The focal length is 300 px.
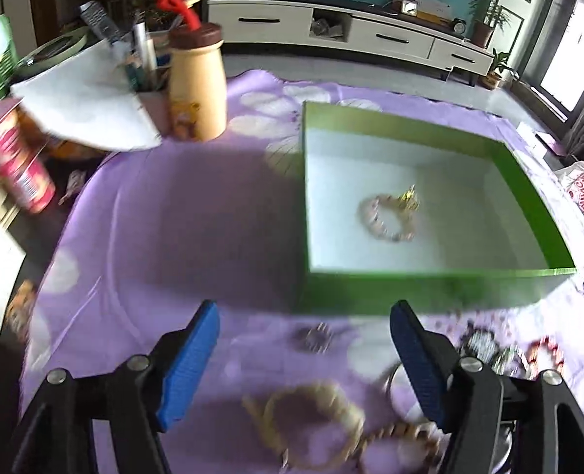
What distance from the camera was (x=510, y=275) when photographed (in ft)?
0.610

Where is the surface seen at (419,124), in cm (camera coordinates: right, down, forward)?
(14.6, -12.8, 30.7)

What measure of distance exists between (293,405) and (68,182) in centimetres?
34.2

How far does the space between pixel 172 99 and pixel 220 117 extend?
0.066m

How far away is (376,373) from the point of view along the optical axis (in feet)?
0.684

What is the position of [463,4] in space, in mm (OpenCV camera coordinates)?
(1271, -1740, 1473)

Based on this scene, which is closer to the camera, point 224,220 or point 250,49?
point 224,220

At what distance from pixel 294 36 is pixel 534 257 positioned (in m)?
1.739

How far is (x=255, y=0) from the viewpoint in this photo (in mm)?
1268

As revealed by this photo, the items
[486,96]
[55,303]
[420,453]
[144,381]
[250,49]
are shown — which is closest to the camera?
[144,381]

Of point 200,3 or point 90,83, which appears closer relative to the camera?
point 90,83

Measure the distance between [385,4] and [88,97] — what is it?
2.132 metres

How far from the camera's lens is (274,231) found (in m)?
0.279

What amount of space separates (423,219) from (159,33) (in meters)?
0.473

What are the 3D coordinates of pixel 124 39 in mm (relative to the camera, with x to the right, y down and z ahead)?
(-220, -251, 283)

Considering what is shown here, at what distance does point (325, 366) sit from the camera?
0.686 ft

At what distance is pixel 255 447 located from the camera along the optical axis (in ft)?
0.551

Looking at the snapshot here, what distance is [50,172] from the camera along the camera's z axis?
0.288 m

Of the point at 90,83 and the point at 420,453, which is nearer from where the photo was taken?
the point at 420,453

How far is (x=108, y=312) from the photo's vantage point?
209 millimetres

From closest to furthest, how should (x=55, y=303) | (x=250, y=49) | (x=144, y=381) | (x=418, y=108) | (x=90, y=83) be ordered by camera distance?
(x=144, y=381) → (x=55, y=303) → (x=90, y=83) → (x=418, y=108) → (x=250, y=49)

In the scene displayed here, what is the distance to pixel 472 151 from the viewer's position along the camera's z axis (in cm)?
33.1

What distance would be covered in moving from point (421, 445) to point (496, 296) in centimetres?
14.1
